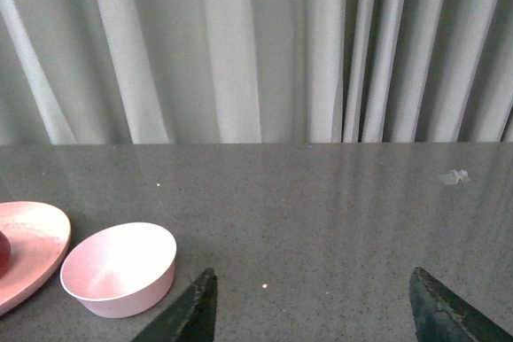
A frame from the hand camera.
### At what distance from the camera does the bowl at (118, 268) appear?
I'd say 0.425 m.

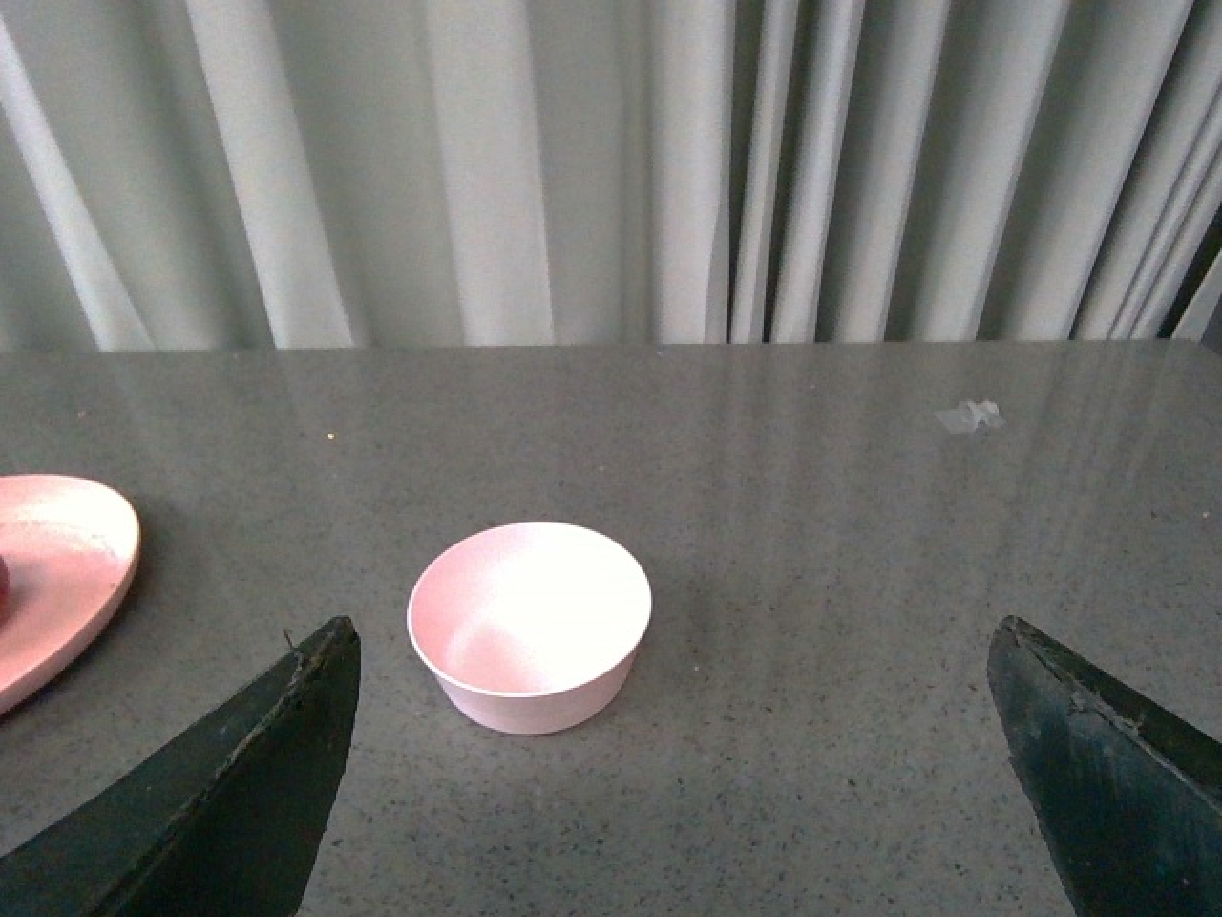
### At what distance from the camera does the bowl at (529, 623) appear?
I'd say 0.427 m.

